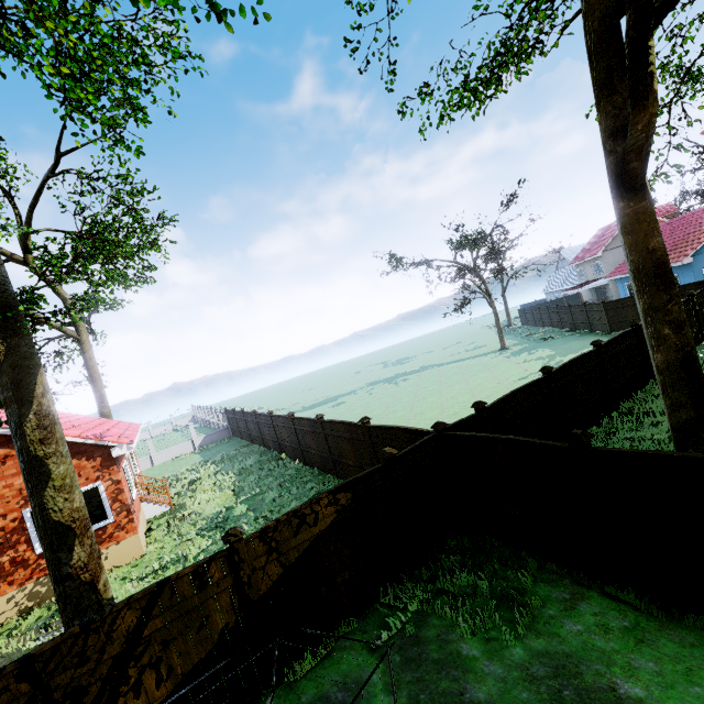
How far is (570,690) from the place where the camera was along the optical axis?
4.32m

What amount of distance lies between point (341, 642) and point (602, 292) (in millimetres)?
51145

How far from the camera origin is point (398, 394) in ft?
88.2

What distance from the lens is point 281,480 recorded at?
15148 millimetres

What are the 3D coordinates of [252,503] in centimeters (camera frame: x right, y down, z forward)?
(-386, 586, 1365)

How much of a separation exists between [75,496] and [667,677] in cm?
1001

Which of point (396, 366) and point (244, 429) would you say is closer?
point (244, 429)

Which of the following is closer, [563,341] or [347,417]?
[347,417]

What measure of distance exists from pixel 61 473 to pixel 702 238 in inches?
1332

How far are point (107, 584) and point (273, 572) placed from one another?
4547 mm

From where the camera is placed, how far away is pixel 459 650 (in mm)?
5250

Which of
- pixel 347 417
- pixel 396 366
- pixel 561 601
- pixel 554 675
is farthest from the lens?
pixel 396 366

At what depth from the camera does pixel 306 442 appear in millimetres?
15508

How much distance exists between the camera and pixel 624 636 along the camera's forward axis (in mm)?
4754

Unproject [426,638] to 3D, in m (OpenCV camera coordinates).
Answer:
(1.18, 4.57, 5.61)

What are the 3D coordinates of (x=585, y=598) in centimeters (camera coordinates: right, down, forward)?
(363, 383, 546)

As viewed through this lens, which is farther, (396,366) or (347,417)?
(396,366)

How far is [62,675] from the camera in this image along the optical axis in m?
4.37

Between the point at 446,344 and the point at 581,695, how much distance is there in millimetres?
56960

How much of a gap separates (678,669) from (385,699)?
3.64 m

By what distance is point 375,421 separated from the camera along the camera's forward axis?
20.6m

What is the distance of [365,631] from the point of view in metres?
6.08

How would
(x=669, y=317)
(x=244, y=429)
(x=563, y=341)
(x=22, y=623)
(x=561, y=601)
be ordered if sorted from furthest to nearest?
(x=563, y=341) → (x=244, y=429) → (x=22, y=623) → (x=669, y=317) → (x=561, y=601)
